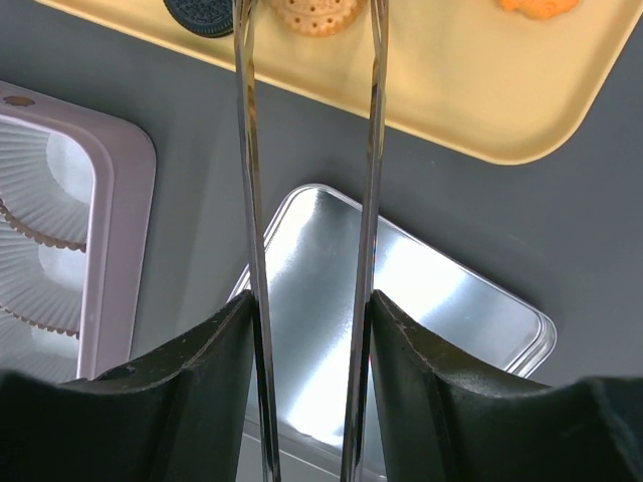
Operator: If this photo were flipped left-to-right, would the black cookie at 204,17 appear to the right or left of the orange cookie at 308,17?
Robot: Right
Operator: Suppose the black cookie at 204,17 gets packed so it sits right over the orange cookie at 308,17. In the photo, does the black cookie at 204,17 move left or right?
Robot: Right
